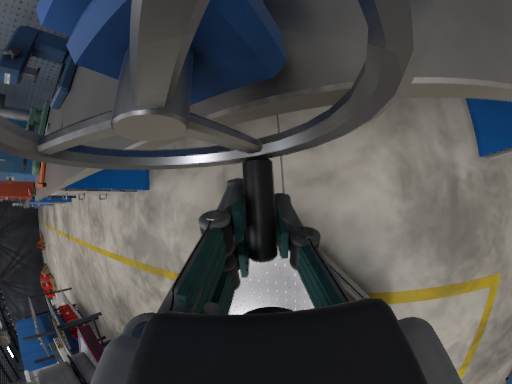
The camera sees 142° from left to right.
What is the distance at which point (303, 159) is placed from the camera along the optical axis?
3.221ft

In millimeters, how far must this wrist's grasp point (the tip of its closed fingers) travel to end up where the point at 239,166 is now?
1017

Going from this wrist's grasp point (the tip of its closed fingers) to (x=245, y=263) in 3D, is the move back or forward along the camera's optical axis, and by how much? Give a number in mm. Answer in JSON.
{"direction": "back", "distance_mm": 24}

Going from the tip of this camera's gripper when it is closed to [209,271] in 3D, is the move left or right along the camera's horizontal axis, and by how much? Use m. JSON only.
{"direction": "left", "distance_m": 0.020}

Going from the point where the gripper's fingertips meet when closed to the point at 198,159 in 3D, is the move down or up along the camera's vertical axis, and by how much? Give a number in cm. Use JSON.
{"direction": "up", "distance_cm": 3.8}

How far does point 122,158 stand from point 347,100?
12.6 centimetres

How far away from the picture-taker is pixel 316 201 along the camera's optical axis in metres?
0.953

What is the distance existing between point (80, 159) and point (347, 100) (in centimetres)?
13.5

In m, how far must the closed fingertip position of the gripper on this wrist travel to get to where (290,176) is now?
0.898

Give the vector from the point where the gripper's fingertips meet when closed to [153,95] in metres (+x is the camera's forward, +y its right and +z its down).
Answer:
(-0.087, -0.029, -0.042)

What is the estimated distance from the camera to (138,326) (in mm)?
38

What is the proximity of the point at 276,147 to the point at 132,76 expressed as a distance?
0.279ft

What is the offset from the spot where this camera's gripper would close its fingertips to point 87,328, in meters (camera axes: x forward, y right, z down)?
(0.078, -0.286, 0.212)

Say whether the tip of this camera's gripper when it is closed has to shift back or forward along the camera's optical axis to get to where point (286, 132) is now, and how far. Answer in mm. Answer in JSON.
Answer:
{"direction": "back", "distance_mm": 25}

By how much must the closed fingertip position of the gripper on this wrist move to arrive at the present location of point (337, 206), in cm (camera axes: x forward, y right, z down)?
(77.8, 37.6, 5.0)

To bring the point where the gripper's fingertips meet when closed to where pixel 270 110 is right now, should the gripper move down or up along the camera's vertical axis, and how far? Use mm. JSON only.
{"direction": "up", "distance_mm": 80}

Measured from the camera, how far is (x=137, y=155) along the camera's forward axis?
0.117 meters

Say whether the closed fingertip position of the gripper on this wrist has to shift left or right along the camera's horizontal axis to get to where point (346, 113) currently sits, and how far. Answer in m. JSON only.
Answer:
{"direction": "right", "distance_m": 0.029}

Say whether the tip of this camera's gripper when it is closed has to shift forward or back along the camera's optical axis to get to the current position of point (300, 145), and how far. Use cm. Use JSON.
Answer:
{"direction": "back", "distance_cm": 3.1}

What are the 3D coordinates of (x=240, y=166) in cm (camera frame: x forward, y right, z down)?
(113.0, -8.5, -14.0)
